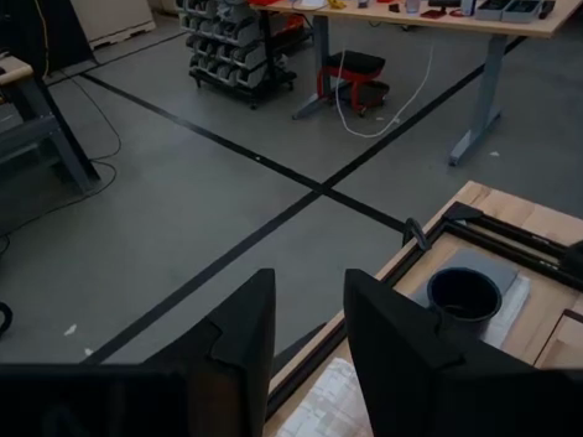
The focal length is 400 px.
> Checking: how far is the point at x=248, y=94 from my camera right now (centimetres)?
I'd estimate 350.0 cm.
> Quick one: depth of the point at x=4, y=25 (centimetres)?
It's 307.9 cm away.
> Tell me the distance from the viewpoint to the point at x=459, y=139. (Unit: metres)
It's 2.749 m away.
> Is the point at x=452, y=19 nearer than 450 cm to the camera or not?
yes
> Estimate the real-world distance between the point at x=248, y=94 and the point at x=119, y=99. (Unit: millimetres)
1389 mm or so.
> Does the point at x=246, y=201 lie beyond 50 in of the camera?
yes
